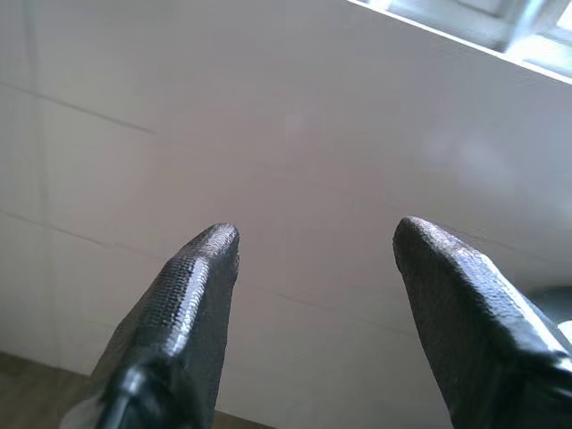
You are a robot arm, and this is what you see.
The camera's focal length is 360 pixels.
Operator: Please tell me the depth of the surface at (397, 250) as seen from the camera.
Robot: approximately 10.4 cm
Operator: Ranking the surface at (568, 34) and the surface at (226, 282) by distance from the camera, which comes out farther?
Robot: the surface at (568, 34)
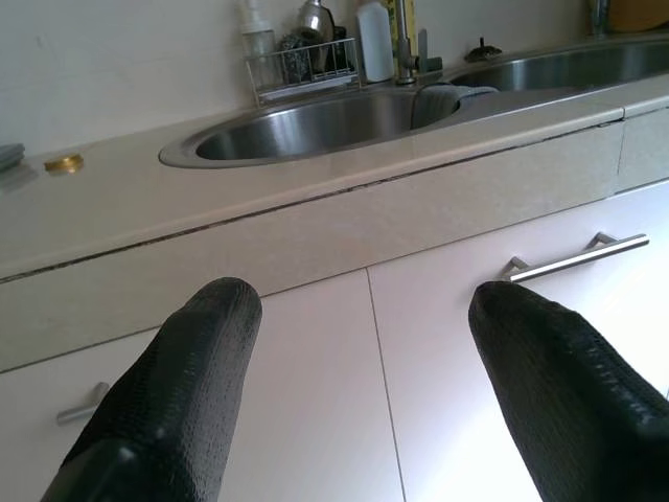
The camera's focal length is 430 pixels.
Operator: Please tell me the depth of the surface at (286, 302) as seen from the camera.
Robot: approximately 37.1 cm
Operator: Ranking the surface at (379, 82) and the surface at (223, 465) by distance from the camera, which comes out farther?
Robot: the surface at (379, 82)
